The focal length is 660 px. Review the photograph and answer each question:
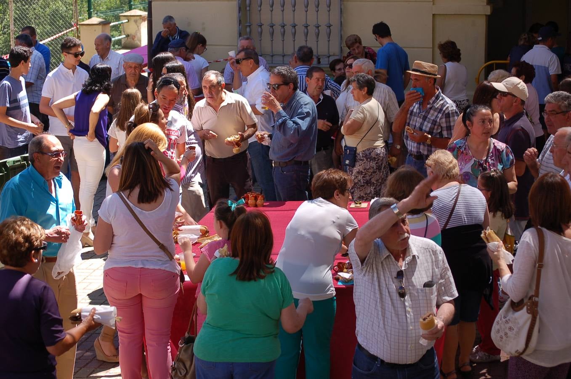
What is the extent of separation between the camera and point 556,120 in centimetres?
561

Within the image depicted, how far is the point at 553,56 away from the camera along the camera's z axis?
920 centimetres

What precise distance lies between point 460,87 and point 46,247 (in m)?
7.26

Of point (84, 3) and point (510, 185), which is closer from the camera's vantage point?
point (510, 185)

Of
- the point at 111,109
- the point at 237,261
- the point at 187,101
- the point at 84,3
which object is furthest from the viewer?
the point at 84,3

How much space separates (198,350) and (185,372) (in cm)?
56

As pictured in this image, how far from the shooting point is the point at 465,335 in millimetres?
4688

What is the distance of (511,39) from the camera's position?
16.7m

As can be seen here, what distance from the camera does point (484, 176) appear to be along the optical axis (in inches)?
189

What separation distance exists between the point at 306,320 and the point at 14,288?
176 cm

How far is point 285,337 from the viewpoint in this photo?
13.6ft

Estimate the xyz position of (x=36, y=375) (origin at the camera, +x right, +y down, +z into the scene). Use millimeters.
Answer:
(-1212, 907, 3215)

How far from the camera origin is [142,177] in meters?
4.17

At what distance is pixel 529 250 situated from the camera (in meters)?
3.40

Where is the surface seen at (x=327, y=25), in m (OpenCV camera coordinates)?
(0.73, -2.85, 11.47)

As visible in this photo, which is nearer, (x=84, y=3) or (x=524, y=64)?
(x=524, y=64)

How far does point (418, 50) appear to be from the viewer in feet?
37.0

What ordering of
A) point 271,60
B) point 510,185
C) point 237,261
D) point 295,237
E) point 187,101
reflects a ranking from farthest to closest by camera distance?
point 271,60 → point 187,101 → point 510,185 → point 295,237 → point 237,261

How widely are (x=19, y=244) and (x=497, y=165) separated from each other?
379 cm

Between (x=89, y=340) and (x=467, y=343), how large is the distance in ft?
10.2

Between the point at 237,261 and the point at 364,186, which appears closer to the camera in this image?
the point at 237,261

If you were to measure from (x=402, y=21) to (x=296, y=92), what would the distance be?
570cm

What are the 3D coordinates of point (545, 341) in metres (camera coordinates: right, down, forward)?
(1.36, 0.79, 3.44)
